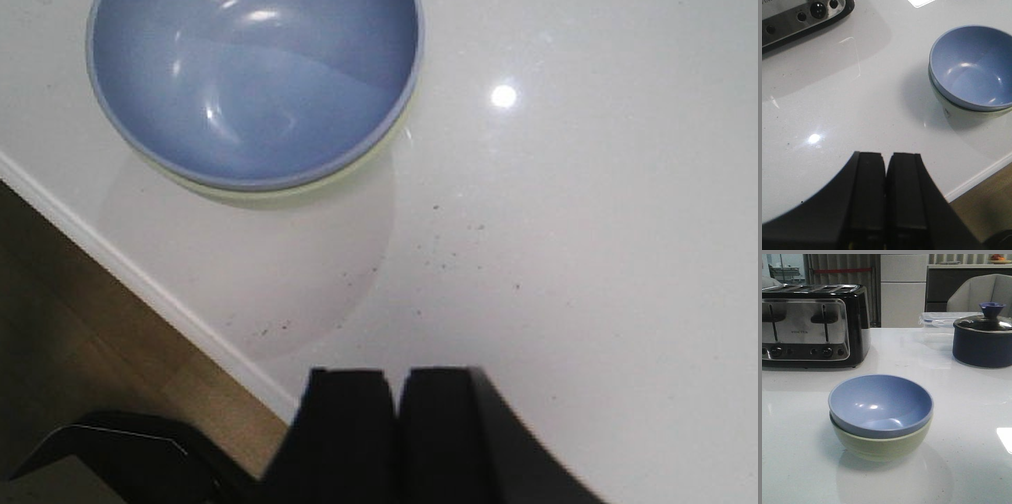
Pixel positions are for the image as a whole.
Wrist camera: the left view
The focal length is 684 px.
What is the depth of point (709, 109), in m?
0.347
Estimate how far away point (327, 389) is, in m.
0.101
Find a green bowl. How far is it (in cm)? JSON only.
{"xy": [293, 193], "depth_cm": 26.9}
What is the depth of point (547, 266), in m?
0.319
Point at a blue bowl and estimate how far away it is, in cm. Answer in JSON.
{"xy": [258, 42], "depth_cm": 33.9}
